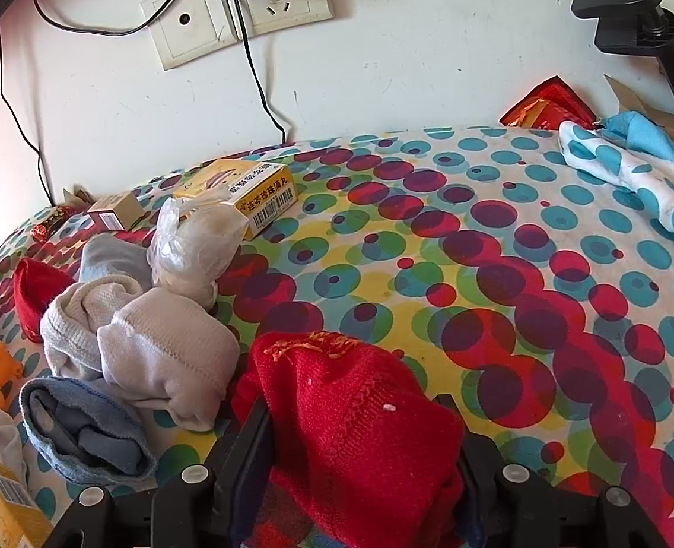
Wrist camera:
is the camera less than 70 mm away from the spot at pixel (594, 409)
no
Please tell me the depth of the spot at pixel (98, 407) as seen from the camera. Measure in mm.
118 mm
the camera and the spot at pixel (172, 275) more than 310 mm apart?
no
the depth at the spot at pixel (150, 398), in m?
0.137 m
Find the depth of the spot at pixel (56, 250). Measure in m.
0.341 m
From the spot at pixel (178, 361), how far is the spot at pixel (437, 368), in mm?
101 mm
